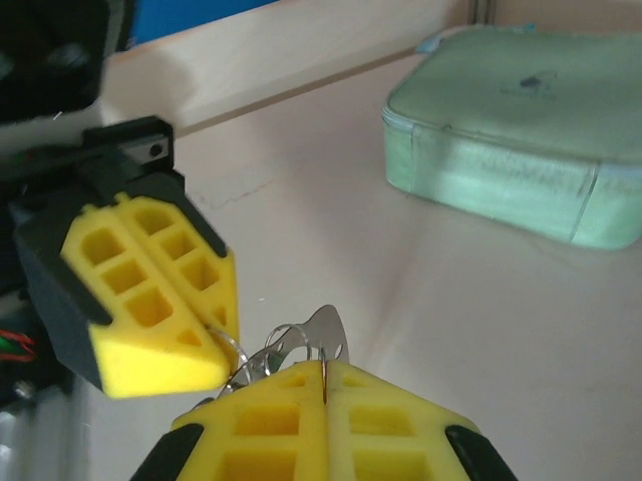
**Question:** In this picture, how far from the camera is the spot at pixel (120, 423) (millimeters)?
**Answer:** 307 mm

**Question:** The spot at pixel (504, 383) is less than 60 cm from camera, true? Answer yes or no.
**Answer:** yes

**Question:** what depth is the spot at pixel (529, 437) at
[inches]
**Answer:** 10.0 in

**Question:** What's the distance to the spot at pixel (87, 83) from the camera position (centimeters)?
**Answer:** 12.0 cm

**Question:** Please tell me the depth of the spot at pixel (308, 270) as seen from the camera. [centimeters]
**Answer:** 38.3 cm

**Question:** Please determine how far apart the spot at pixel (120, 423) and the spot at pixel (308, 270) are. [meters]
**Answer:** 0.201 m

